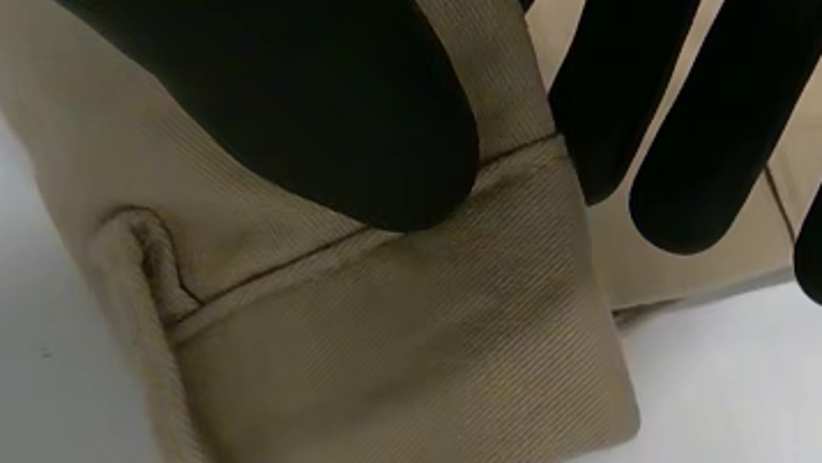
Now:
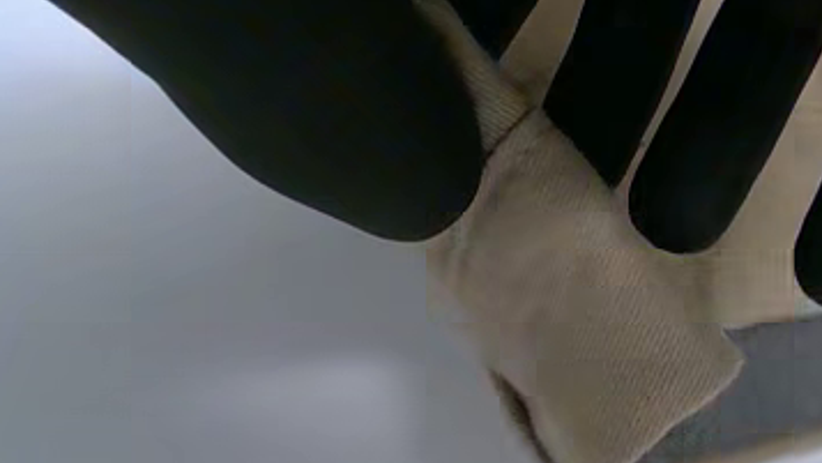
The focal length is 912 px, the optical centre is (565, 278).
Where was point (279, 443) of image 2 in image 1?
out of view
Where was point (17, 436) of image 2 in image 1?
out of view
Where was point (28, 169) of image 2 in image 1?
out of view
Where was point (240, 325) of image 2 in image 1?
out of view
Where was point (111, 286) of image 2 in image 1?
out of view
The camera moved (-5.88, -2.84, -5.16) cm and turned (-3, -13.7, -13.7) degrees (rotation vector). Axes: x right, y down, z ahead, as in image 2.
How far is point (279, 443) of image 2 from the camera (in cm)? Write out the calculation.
In image 1: out of view, so can't triangulate
Depth by eye ~ 20.2 cm
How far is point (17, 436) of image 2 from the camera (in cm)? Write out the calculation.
In image 1: out of view, so can't triangulate
Depth by eye ~ 19.0 cm
